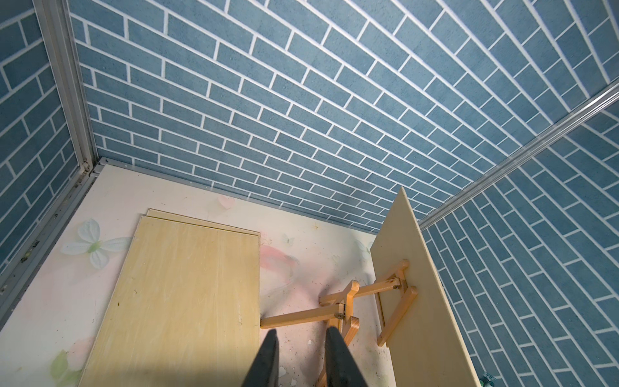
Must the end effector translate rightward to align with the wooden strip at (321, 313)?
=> yes
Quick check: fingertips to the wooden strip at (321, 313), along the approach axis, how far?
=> about 23.4 centimetres
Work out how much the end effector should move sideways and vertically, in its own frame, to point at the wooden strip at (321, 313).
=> 3.8 centimetres right, then 28.4 centimetres down
